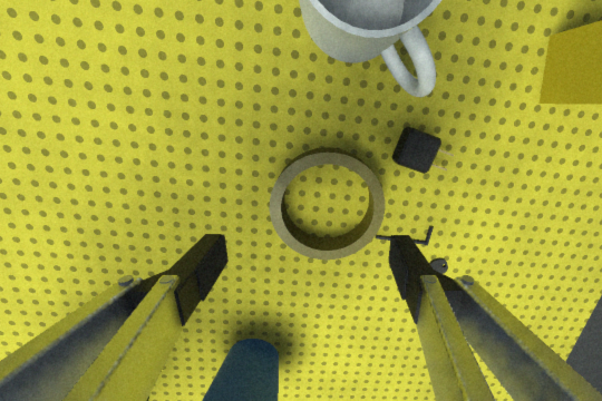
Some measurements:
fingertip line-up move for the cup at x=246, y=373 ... 6.7 centimeters left and 16.1 centimeters down
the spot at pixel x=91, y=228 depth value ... 23.8 centimeters
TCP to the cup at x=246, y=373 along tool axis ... 4.9 centimeters
